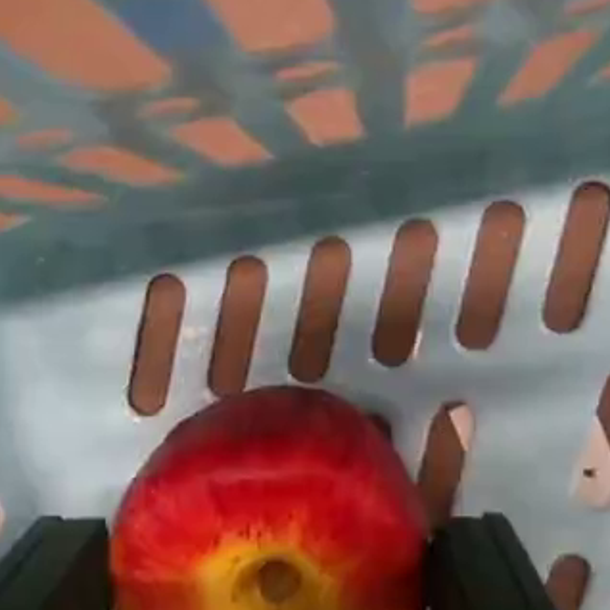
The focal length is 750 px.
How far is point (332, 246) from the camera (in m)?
0.19
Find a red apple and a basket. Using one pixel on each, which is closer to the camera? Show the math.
Red apple: at (269, 541), depth ~ 12.6 cm
Basket: at (503, 139), depth ~ 17.6 cm
Compare the depths: 12.6 < 17.6
Closer to the camera: red apple
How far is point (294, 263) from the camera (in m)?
0.19
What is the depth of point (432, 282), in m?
0.18
